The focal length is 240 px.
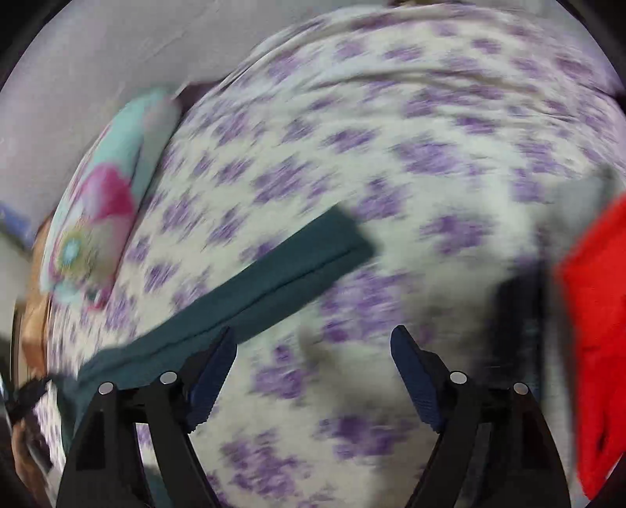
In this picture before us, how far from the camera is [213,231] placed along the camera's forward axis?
23.7 centimetres

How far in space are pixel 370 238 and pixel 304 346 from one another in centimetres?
9.3

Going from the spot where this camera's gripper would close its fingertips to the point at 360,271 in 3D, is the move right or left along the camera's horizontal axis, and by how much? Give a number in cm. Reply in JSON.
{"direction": "right", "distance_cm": 3.2}

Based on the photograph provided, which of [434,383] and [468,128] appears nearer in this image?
[434,383]

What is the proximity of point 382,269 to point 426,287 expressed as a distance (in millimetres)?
34

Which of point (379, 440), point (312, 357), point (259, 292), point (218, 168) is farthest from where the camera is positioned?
point (218, 168)

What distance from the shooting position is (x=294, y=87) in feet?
0.90

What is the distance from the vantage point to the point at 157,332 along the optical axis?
0.20 meters

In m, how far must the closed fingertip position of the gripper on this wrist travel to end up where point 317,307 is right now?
0.04

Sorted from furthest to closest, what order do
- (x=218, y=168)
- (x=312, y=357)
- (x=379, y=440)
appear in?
(x=218, y=168) → (x=312, y=357) → (x=379, y=440)

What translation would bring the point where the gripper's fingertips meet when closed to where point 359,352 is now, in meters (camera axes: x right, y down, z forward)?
(0.029, 0.021, 0.019)

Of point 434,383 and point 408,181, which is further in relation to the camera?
point 408,181

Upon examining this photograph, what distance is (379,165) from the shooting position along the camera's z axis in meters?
0.21

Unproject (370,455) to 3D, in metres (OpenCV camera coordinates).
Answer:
(0.036, 0.121, 0.115)

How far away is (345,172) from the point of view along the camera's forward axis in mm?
215

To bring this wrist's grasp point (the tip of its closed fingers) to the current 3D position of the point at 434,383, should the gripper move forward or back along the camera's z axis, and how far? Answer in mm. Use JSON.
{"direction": "back", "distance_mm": 62}

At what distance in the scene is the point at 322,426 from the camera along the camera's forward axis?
0.13 m

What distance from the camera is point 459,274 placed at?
0.481 ft

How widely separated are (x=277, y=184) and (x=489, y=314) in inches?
8.76

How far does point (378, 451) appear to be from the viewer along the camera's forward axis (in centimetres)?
11.5

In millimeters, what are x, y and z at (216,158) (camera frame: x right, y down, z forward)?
(-139, -151, 300)

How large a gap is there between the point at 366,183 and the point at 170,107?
0.45 metres

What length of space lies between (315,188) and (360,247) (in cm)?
7.7

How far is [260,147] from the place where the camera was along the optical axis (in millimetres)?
277

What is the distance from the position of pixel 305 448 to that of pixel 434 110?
0.34 metres

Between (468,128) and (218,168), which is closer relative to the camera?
(468,128)

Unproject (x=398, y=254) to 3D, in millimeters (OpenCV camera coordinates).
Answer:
(61, -8, 167)
